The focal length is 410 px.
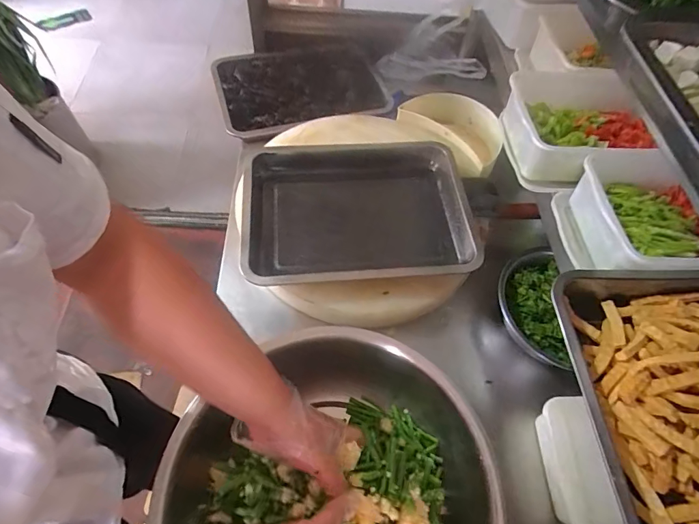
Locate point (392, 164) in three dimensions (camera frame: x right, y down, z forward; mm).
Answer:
(87, -198, 832)

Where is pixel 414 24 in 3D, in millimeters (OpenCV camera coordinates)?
(172, -625, 1078)

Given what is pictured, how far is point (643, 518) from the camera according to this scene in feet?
1.23

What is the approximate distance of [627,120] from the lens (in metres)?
0.67

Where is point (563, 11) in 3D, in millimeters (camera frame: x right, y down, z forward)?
(383, -447, 731)

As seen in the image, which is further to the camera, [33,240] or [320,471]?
[320,471]

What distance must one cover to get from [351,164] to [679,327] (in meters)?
0.59

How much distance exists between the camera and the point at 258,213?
733 mm

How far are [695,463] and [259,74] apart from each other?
40.90 inches

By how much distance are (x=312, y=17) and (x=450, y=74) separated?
1.370ft

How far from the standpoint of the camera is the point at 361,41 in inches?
42.82

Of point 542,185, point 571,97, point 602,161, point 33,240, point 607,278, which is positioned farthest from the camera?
point 571,97

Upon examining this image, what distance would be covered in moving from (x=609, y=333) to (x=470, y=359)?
1.166ft

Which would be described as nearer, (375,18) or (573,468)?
(573,468)

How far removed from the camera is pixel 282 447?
17.12 inches

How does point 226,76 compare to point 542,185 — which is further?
point 226,76

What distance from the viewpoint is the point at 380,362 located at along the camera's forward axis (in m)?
0.60

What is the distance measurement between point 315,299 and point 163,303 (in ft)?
0.95

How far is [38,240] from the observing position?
0.28 metres

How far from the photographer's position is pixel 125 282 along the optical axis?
1.257 ft

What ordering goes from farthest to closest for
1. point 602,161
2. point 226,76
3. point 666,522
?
1. point 226,76
2. point 602,161
3. point 666,522

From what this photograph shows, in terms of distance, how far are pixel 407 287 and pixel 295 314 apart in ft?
0.68

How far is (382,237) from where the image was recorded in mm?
764
